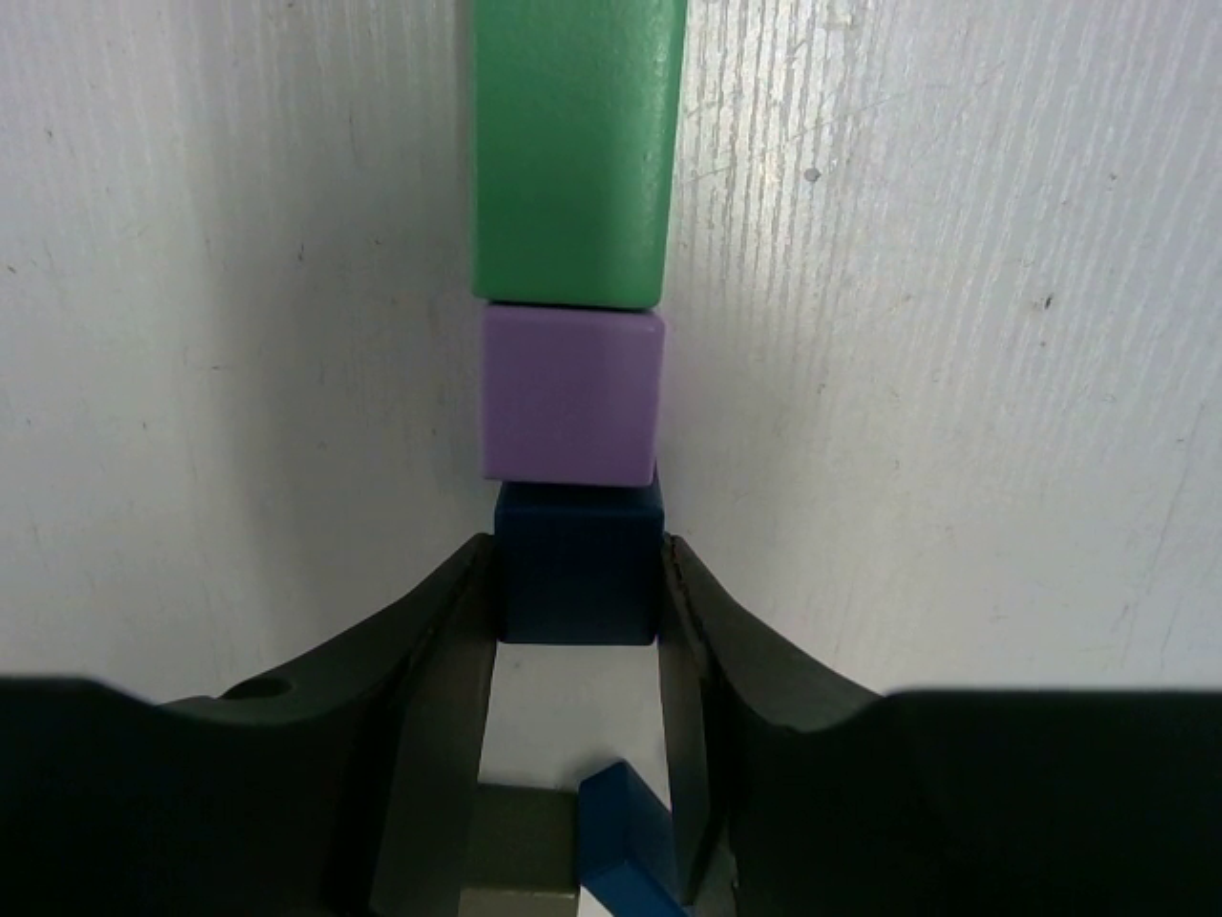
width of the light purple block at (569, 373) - 28 mm
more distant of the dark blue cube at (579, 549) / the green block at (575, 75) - the dark blue cube
